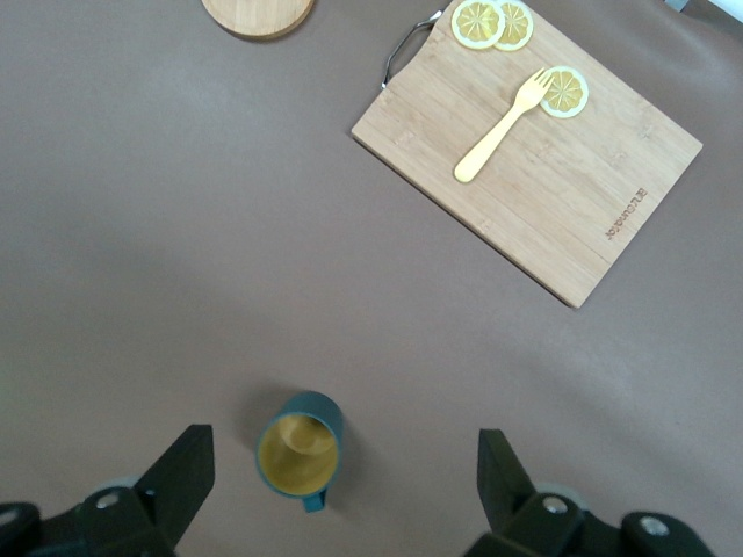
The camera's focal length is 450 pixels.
Would the cutting board seen at (x=569, y=188) mostly fit inside a crop of the image's right half? Answer: yes
If a hook dragged the cutting board seen at (x=569, y=188) horizontally until it reached the nearer side edge of the picture, would it move right or left? Answer: right
